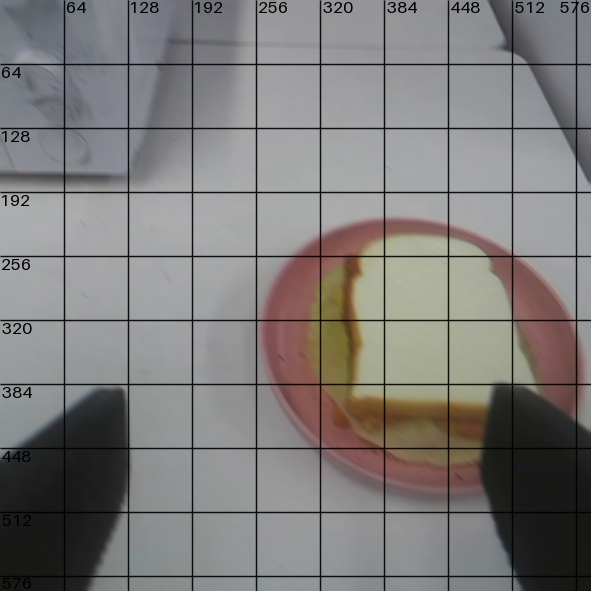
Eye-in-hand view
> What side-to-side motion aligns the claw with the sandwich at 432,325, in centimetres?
right 8.2 centimeters
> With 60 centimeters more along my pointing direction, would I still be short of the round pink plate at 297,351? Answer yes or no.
no
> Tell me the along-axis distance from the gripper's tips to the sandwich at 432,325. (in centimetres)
around 23.9 centimeters
